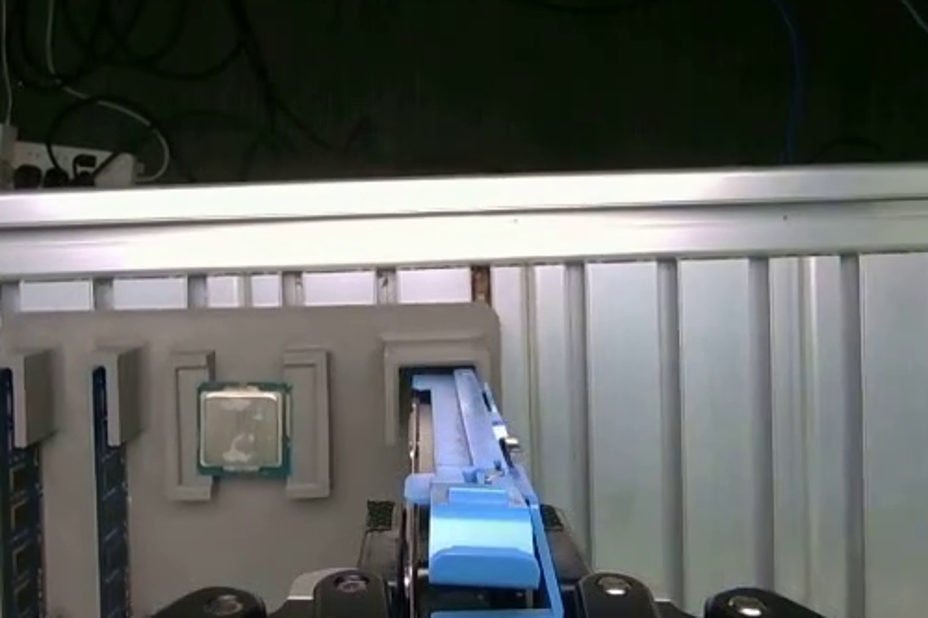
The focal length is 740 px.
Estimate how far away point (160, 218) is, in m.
0.309
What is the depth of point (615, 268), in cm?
31.4
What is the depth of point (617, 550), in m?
0.316
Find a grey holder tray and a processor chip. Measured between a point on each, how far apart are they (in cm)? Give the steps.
Grey holder tray: pixel (344, 340), depth ≈ 30.3 cm
Processor chip: pixel (244, 429), depth ≈ 29.1 cm
Offset across the image ≈ 5.1 cm
Depth offset = 30.3 - 29.1 = 1.2 cm
Distance = √(offset across the image² + depth offset²) = √(5.1² + 1.2²) = 5.2 cm
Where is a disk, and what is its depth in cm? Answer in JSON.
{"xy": [463, 437], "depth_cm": 18.8}
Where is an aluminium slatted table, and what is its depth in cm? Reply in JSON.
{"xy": [761, 409], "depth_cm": 31.6}
